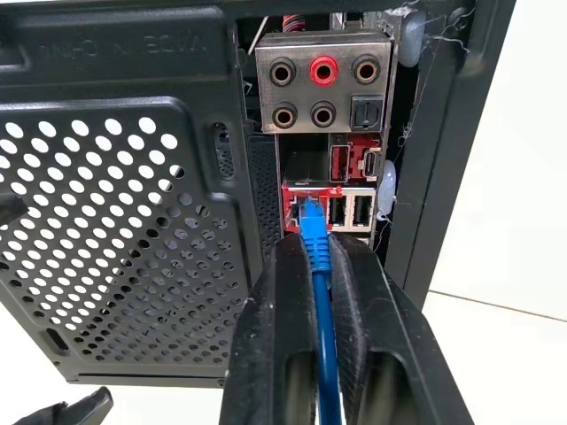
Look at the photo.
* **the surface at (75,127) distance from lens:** 4.2 inches
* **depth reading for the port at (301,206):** 4.6 inches
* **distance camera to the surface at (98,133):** 4.2 inches
